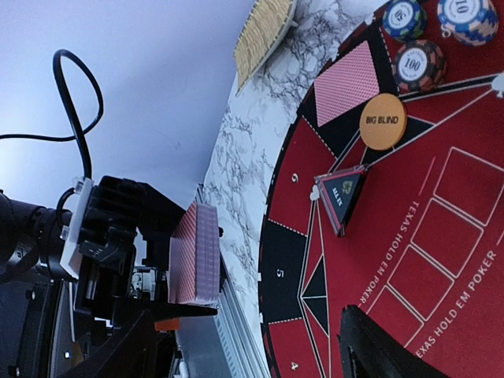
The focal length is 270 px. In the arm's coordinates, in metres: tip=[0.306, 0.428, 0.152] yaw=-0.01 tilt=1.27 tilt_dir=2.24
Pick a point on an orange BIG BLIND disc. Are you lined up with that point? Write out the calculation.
Orange BIG BLIND disc: pixel (382, 125)
Where the gripper would land if lowered vertically: (424, 293)
Gap right in the picture: about -0.005 m
Gap up in the picture: about 0.133 m
Picture right, in the arm's axes = (cos(yaw), sin(yaw)) = (cos(-0.01), sin(-0.01)) = (1.000, -0.010)
Picture up, in the arm's axes = (-sin(yaw), cos(yaw)) = (0.010, 1.000)
Move = gap right * picture right + gap up * picture up = -0.005 * (1.000, -0.010) + 0.133 * (0.010, 1.000) = (-0.004, 0.133) m
New position = tip + move = (0.306, 0.428) + (-0.004, 0.133) = (0.302, 0.561) m
Distance to move = sqrt((-0.004)^2 + 0.133^2) = 0.133 m
Lined up (within 0.02 m)? 0.133 >= 0.02, so no
